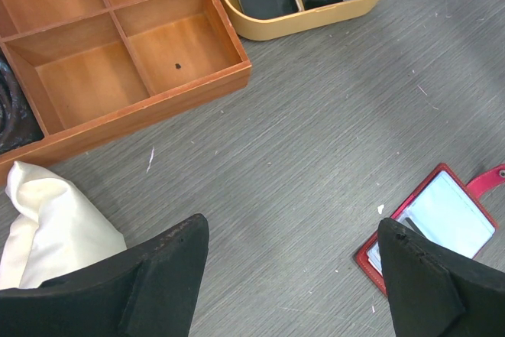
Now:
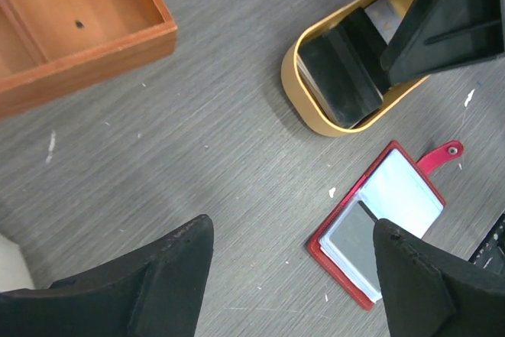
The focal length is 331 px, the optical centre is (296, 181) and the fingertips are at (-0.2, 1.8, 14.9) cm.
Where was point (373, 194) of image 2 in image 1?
[420, 212]
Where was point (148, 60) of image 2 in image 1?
[227, 92]
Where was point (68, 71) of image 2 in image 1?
[169, 100]
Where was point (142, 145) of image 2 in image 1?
[217, 160]
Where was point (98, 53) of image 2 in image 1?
[192, 87]
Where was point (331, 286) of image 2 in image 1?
[378, 298]
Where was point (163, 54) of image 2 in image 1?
[239, 87]
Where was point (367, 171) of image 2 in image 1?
[415, 191]
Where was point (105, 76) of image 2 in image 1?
[194, 104]
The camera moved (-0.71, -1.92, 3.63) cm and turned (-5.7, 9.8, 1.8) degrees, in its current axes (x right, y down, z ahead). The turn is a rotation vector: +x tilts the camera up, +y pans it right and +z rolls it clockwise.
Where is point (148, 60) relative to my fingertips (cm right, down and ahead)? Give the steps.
Same point in image 1: (227, 92)
Lens distortion: small
Corrected for the turn = (227, 92) rotated by (5.7, -9.8, -1.8) degrees = (158, 53)
Parallax in x = 158 - 148 = 10 px
Pixels from centre = 158 - 296 = -138 px
Depth = (focal length · move right - pixels from centre · move ahead) / parallax = (331 · (-0.71) - (-138) · 3.63) / 10 = (-235.01 - (-500.94)) / 10 = 265.93 / 10 = 26.6 cm
Right of the camera = (x - centre x) · depth / focal length = (148 - 296) · 26.6 / 331 = -11.9 cm
Down from the camera = (y - centre y) · depth / focal length = (60 - 181) · 26.6 / 331 = -9.7 cm
From the fingertips = (right, down, depth) - fingertips = (-11.9, -9.7, 26.6) - (-0.2, 1.8, 14.9) = (-11.7, -11.5, 11.7) cm
Between the fingers? no
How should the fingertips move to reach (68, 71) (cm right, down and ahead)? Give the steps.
Same point in image 1: (169, 100)
Lens distortion: small, but the shift is too small to rely on once the turn is undone
Depth by eye ≈ 21.4 cm
Right of the camera ≈ -15.0 cm
Down from the camera ≈ -7.2 cm
From the fingertips = (right, down, depth) - fingertips = (-15.0, -7.2, 21.4) - (-0.2, 1.8, 14.9) = (-14.8, -9.0, 6.5) cm
Between the fingers? no
